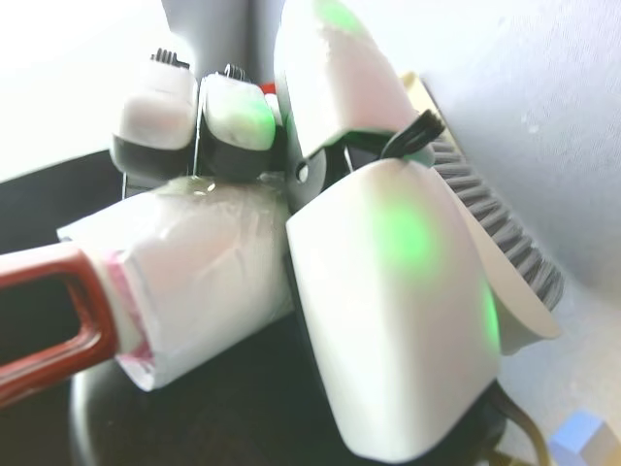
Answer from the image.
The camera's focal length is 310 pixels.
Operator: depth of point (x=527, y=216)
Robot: 18.9cm.
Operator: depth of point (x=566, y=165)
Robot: 15.8cm.
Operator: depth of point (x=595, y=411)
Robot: 20.3cm.
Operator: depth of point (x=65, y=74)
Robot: 29.5cm.
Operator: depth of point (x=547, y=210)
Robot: 17.7cm.
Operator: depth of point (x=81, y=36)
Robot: 28.1cm.
